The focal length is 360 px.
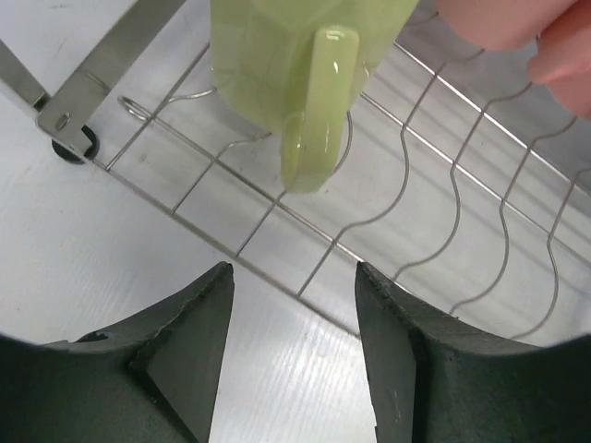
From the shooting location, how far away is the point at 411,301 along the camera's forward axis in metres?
0.101

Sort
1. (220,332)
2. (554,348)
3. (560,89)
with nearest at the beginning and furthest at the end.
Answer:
(554,348) < (220,332) < (560,89)

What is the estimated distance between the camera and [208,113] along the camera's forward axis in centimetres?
22.9

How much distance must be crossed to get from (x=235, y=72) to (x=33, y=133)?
0.447 ft

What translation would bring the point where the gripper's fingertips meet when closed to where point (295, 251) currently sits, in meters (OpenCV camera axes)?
(-0.001, -0.001, 0.081)

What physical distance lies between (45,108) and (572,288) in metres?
0.352

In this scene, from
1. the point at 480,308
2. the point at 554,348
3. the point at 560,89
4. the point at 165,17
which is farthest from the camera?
the point at 480,308

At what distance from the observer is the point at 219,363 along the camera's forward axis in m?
0.123

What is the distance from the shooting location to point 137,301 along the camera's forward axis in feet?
0.681

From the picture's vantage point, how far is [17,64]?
0.129 metres

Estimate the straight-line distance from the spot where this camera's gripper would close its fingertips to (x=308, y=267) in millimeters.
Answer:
82

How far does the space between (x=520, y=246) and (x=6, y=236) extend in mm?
335

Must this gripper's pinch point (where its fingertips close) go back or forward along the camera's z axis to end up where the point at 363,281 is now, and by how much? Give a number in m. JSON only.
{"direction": "back", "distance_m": 0.019}

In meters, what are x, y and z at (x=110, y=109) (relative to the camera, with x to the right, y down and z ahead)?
(-0.112, -0.070, 0.217)

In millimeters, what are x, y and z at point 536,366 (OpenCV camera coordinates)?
(28, 17, 42)

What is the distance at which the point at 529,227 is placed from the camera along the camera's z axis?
272 millimetres

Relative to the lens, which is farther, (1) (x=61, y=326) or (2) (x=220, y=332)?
(1) (x=61, y=326)

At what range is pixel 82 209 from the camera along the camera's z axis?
0.208 m

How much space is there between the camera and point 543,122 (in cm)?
28.4

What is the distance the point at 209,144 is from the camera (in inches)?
8.93

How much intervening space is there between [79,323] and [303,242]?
0.136 meters

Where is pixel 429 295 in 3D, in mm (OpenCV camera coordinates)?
(91, 48, 246)

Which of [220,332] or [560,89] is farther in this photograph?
[560,89]

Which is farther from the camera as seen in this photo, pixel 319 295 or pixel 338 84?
pixel 319 295

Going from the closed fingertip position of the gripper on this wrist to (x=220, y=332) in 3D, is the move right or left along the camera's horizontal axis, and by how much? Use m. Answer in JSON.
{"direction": "left", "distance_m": 0.026}

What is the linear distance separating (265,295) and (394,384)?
140 millimetres

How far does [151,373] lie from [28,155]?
0.655 feet
